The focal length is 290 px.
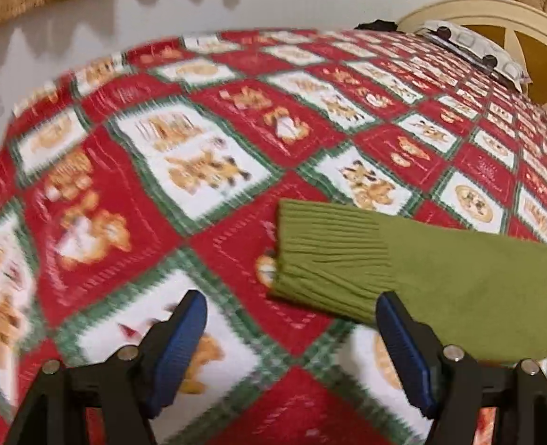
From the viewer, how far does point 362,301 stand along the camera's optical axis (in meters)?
0.140

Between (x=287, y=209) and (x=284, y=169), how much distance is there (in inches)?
1.88

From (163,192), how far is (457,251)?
0.682 ft

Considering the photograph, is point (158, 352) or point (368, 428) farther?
point (368, 428)

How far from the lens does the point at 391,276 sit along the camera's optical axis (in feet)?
0.502

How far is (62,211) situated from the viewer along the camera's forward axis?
153mm

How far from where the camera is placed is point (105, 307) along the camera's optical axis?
0.124 meters

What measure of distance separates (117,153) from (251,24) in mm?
1544

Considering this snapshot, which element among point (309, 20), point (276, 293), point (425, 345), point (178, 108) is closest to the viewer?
point (425, 345)

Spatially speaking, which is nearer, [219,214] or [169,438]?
[169,438]

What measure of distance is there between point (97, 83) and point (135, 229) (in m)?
0.229

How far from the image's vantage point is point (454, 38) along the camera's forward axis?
0.985 m

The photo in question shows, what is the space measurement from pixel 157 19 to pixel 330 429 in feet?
4.628

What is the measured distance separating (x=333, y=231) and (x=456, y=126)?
13.19 inches

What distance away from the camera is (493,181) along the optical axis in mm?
271

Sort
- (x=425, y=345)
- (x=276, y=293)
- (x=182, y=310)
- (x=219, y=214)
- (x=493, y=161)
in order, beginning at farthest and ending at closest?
(x=493, y=161), (x=219, y=214), (x=276, y=293), (x=182, y=310), (x=425, y=345)

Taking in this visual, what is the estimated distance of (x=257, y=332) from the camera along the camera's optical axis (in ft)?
0.433

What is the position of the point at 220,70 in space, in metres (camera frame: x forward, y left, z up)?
(0.319, 0.067, 0.188)

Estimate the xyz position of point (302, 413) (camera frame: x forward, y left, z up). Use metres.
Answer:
(0.109, -0.012, -0.086)

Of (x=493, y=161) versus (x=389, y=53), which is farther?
(x=389, y=53)

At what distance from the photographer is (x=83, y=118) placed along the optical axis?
8.51 inches

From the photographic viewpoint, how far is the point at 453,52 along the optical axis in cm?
100.5

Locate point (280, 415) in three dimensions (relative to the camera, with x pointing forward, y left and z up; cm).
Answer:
(10.8, -0.2, -8.6)
